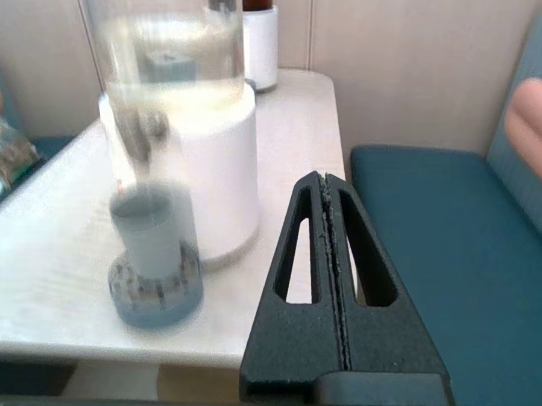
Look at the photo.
Query: For point (x=447, y=264) and the cup at (x=148, y=241), whose distance to the camera is larger?
Result: point (x=447, y=264)
Query: For point (x=532, y=276) and point (x=440, y=35), whose distance to the camera is larger?
Result: point (x=440, y=35)
Query: For point (x=486, y=290) and point (x=58, y=40), whose distance to the camera is larger?
Result: point (x=58, y=40)
Query: How much distance separates the camera from point (x=151, y=22) (millimetres)?
Result: 421
Query: Tell me how far into the scene point (x=178, y=109) sits, measured from the camera. Report lengths in millimetres.
Result: 473
